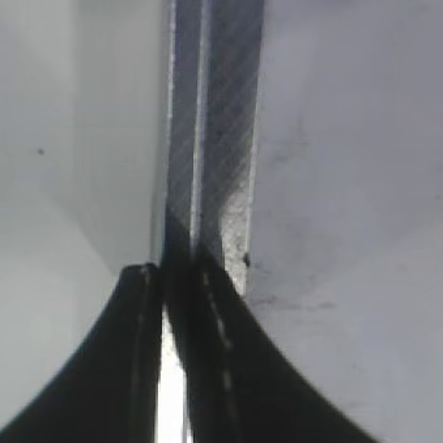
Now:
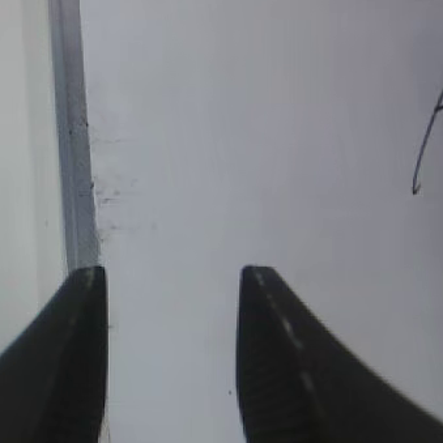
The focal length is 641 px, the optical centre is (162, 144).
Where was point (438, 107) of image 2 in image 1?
out of view
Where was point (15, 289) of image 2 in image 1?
out of view
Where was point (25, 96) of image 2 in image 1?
[74, 132]
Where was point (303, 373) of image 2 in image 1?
on the gripper
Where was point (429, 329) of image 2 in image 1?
out of view
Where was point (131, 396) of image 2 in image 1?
out of view
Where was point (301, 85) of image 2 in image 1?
out of view
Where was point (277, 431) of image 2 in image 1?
on the gripper
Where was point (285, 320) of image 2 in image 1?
on the gripper
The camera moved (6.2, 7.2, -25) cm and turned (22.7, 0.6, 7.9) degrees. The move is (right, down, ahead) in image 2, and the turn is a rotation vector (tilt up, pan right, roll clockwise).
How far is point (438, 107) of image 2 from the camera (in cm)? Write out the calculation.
In image 1: out of view, so can't triangulate
Depth ≈ 37.9 cm
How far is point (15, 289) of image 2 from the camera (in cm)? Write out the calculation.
In image 1: out of view, so can't triangulate
Depth ≈ 34.8 cm
